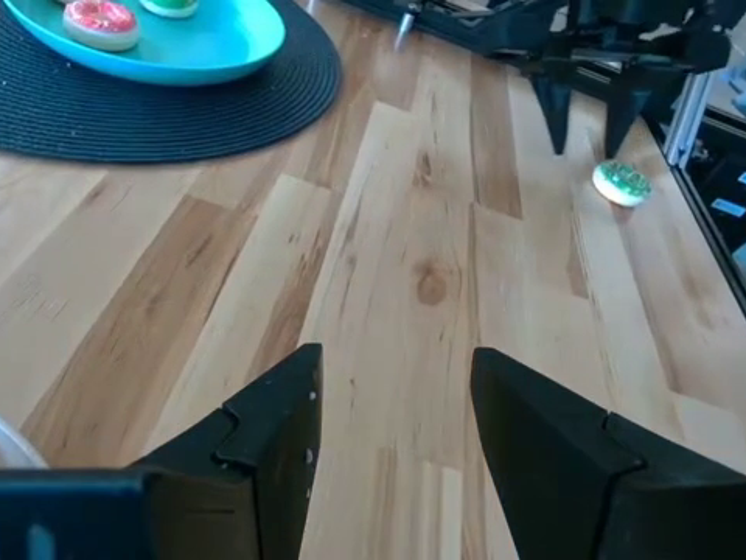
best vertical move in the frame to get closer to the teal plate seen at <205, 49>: up
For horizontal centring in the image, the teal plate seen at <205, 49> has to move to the right.
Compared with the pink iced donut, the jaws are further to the right in the image.
